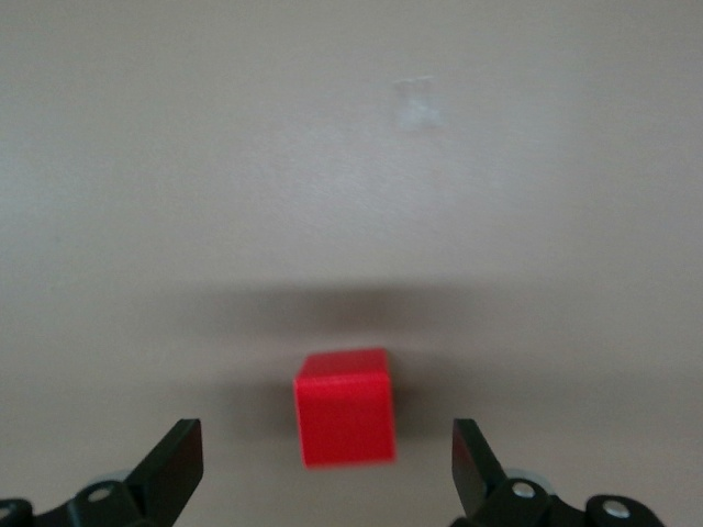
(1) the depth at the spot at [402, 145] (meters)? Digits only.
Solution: 0.251
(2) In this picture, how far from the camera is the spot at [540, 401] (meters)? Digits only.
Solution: 0.260
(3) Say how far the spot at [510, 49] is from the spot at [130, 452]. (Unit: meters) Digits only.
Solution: 0.340
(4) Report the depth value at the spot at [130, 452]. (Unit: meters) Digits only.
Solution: 0.270
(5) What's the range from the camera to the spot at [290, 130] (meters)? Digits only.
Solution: 0.253
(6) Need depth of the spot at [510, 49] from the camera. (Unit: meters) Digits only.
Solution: 0.246
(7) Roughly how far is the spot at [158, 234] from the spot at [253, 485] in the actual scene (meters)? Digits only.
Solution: 0.169
